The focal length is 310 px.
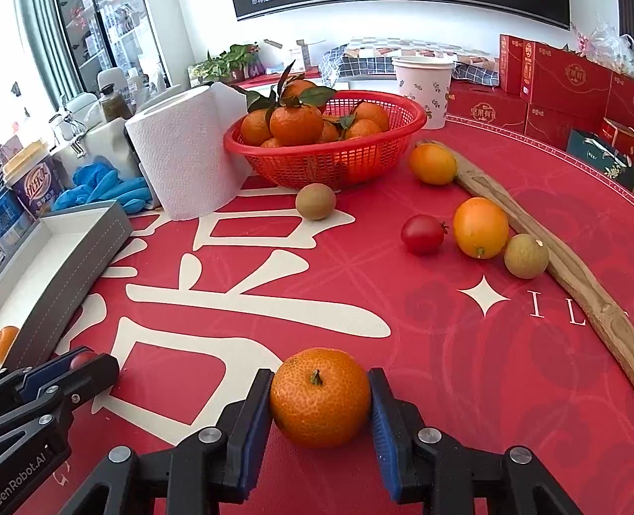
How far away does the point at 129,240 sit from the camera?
0.803 feet

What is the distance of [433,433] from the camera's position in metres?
0.069

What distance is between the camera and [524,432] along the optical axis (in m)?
0.091

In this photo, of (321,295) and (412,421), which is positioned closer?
(412,421)

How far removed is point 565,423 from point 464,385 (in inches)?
2.18

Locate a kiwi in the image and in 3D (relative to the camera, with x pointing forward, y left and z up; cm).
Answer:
(315, 201), at (19.7, 0.1, 3.6)

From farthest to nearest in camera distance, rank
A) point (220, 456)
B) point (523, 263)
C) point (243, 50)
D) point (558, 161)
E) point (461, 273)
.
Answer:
point (243, 50)
point (558, 161)
point (461, 273)
point (523, 263)
point (220, 456)

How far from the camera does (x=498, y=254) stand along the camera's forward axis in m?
0.165

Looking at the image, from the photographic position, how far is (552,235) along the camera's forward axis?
0.523 ft

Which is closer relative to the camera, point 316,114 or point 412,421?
point 412,421

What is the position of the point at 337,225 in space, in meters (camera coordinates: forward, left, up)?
(0.205, -0.013, 0.022)

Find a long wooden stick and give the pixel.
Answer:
(616, 327)

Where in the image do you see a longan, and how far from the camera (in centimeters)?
(525, 256), 13.6 centimeters

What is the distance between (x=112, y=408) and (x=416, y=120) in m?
0.271

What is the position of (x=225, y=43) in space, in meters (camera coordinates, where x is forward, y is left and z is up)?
(1.559, 0.574, 1.394)

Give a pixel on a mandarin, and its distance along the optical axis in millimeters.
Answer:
(320, 396), 88 millimeters

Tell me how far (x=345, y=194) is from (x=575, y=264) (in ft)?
0.562

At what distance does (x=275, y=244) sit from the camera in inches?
7.87

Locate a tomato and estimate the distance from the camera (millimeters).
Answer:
(423, 234), 162 millimeters

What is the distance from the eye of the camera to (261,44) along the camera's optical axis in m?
1.510

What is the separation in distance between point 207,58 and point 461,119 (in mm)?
1985

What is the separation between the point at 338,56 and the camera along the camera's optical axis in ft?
4.108
